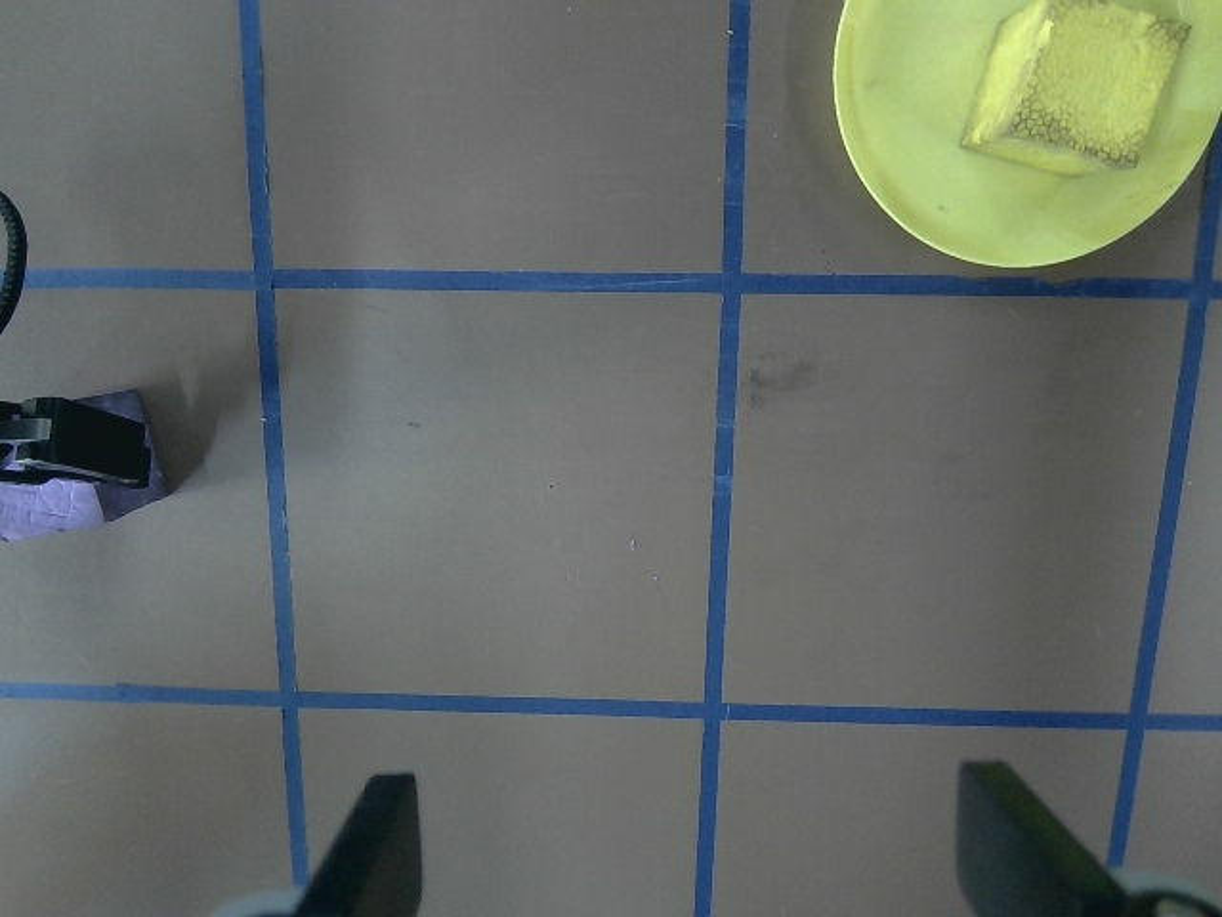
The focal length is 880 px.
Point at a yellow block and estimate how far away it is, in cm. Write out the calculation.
Position in the image: (1072, 86)
Opposite edges: (988, 61), (1157, 108)
Size in pixels = √((1157 − 988)² + (108 − 61)²) = 175 px
Real size ≈ 7.9 cm
Depth = focal length × real size ÷ size in pixels = 880 × 7.9 ÷ 175 = 39.7 cm
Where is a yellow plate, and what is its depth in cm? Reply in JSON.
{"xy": [915, 134], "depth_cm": 43.6}
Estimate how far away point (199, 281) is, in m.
0.466
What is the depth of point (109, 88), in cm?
44.7
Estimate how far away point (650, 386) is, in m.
0.470
